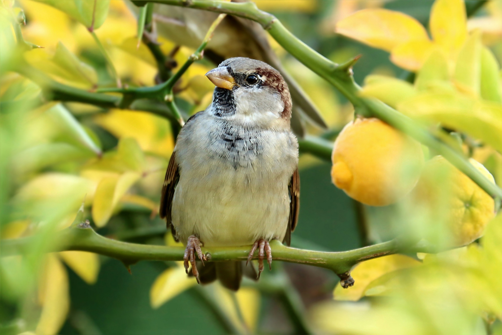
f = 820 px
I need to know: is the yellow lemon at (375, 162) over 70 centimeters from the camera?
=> No.
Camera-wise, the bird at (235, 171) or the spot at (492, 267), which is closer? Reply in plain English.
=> The spot at (492, 267), by the look of it.
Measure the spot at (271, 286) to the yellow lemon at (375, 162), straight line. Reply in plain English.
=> They're about 17.3 centimeters apart.
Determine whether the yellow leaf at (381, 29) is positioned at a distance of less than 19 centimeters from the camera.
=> No.
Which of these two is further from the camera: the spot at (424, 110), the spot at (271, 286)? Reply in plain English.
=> the spot at (271, 286)
